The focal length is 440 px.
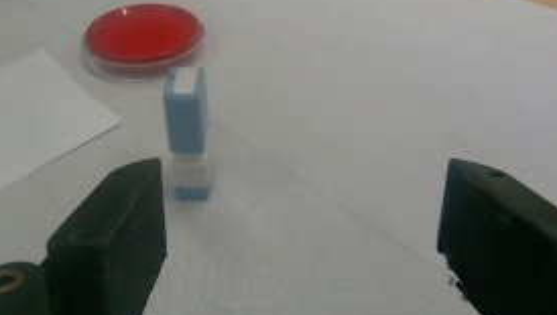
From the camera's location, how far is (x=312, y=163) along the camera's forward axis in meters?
0.23

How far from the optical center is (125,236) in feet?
0.24

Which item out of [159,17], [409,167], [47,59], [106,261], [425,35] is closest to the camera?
[106,261]

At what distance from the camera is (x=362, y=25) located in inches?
13.44

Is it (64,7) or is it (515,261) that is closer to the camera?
(515,261)

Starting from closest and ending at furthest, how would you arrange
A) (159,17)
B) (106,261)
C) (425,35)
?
(106,261), (159,17), (425,35)

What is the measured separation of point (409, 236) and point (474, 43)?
19.5cm

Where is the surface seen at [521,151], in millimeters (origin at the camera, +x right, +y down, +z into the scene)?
(133, -3, 246)

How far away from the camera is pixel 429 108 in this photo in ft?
0.88

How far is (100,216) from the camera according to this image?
73 millimetres

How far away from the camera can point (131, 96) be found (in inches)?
10.45

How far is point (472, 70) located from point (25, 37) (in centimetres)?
31.4

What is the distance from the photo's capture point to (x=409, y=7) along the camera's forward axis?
367mm

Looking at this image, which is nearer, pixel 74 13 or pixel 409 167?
pixel 409 167

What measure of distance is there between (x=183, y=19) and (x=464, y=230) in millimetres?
266

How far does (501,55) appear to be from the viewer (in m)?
0.32

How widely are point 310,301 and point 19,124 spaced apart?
0.19 meters

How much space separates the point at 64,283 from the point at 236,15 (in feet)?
1.02

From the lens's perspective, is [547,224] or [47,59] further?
[47,59]

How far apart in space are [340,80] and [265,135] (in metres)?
0.07

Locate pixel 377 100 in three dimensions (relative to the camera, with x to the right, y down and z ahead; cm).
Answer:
(6.0, -3.5, 27.2)

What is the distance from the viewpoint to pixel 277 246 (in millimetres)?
192

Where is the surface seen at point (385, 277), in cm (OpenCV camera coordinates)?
(4.4, 5.0, 18.4)
